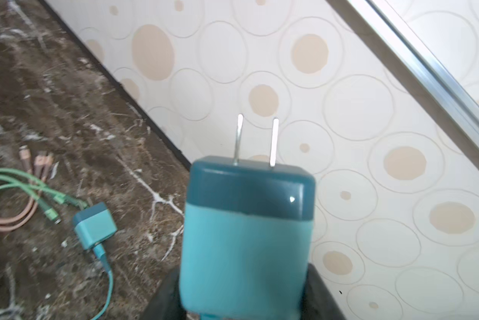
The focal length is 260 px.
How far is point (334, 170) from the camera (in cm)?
46.5
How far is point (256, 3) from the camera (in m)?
0.41
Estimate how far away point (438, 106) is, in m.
0.36
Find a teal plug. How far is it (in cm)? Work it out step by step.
Location: (250, 202)
Edges: (183, 236), (309, 246)
Size in the image = √((309 − 183)² + (246 − 236)²) = 126 px
Actual size ≈ 3.9 cm
Depth = focal length × actual size / size in the image = 260 × 3.9 / 126 = 8.0 cm
